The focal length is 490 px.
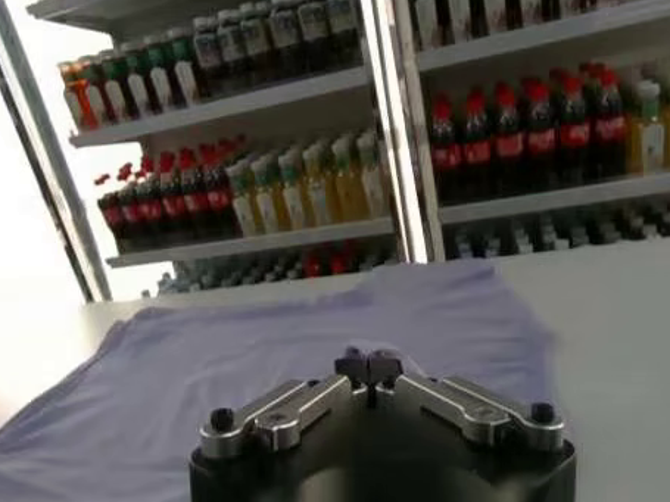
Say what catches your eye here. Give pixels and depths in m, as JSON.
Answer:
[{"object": "purple fabric", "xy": [246, 374], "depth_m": 0.511}]

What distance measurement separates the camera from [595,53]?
1.28 m

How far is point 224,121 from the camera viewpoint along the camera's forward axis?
1563 mm

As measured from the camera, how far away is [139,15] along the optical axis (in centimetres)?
155.4

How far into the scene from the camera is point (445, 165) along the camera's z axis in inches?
44.52

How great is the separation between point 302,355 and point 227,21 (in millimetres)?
990

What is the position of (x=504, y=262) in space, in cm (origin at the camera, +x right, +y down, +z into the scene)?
(22.2, 1.6, 63.0)

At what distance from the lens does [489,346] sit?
0.46 m

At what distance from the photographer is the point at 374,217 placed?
1.22 metres

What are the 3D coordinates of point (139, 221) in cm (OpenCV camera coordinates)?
(-55.9, -8.3, 142.0)

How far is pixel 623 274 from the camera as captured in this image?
1.725 ft

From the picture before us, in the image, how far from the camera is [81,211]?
224.8 centimetres

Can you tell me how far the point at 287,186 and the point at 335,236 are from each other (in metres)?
0.18

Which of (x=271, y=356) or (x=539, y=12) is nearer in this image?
(x=271, y=356)

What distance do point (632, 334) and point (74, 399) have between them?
0.58 m

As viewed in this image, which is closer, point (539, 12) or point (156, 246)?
point (539, 12)

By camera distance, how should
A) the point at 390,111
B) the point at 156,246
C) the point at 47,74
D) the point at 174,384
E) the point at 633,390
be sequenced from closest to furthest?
the point at 633,390 → the point at 174,384 → the point at 390,111 → the point at 156,246 → the point at 47,74

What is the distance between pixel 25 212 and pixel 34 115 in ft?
1.57
